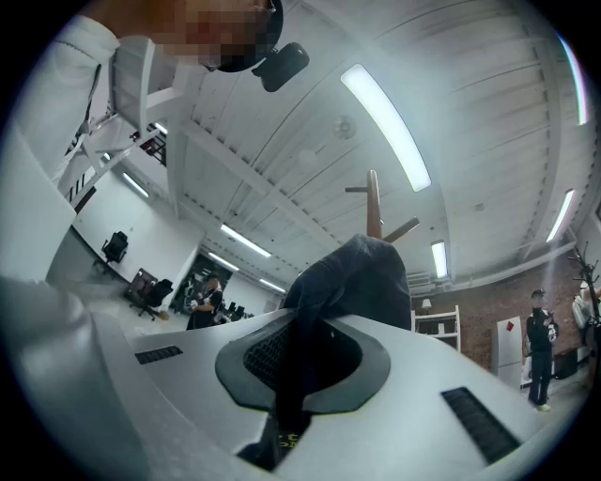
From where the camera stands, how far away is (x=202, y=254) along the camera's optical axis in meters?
4.570

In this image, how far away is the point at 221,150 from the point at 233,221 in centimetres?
181.1

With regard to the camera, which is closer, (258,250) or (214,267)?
(258,250)

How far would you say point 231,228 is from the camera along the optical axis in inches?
103.64

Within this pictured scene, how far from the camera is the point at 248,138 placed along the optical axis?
1.477 m

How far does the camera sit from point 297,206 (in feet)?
7.328

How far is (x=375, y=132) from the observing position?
1.114 m

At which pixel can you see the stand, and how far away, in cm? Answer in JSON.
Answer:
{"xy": [374, 203], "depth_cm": 32.8}

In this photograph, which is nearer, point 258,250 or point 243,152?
point 243,152

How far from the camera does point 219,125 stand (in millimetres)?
1356

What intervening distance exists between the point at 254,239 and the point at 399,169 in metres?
3.328

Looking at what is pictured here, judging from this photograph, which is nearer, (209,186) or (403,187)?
(403,187)

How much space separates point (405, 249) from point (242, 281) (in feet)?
15.609

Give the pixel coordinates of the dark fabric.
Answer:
[362, 273]

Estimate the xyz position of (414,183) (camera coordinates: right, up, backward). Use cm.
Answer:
(100.4, 53.4, -106.8)

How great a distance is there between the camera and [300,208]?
7.423ft

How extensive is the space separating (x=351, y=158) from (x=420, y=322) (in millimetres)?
3526

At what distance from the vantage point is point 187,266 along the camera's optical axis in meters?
3.736

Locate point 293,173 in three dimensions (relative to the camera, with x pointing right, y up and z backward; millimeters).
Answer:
(-169, 905, -1771)
